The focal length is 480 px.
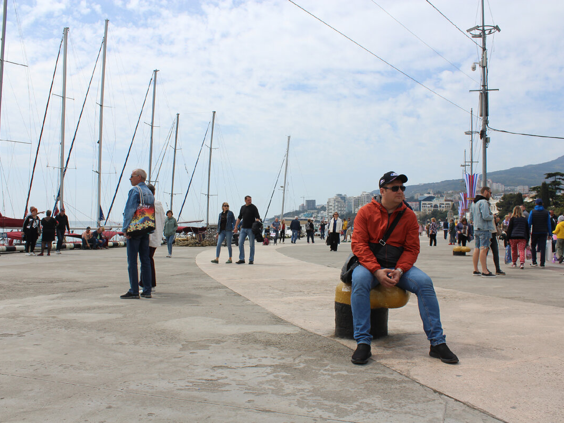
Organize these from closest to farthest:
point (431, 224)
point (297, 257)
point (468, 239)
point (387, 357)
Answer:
1. point (387, 357)
2. point (297, 257)
3. point (468, 239)
4. point (431, 224)

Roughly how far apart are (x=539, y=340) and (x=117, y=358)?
11.8 feet

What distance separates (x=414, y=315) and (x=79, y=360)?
3681 millimetres

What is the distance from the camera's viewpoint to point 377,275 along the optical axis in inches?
156

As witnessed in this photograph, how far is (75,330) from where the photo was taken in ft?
14.8

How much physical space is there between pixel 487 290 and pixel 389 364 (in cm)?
497

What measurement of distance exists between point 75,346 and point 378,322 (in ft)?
8.59

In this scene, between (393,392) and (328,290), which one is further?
(328,290)

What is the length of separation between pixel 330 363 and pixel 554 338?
2231 mm

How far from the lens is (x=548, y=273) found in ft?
36.6

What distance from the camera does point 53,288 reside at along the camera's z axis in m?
7.48

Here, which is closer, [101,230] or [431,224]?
[101,230]

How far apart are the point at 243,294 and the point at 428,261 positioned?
8.86m

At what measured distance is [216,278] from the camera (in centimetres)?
928

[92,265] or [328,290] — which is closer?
[328,290]

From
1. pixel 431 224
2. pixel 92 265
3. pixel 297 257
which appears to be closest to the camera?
pixel 92 265

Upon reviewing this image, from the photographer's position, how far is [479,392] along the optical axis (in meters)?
3.01

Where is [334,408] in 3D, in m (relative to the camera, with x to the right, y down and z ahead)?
(0.29, 1.09, 2.69)

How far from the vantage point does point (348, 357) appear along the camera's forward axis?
3.78m

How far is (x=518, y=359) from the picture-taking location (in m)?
3.71

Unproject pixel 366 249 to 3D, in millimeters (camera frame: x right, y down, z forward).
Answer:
(708, 324, 4089)

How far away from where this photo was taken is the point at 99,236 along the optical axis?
73.1ft

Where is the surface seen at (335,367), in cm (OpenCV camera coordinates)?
(38, 113, 349)
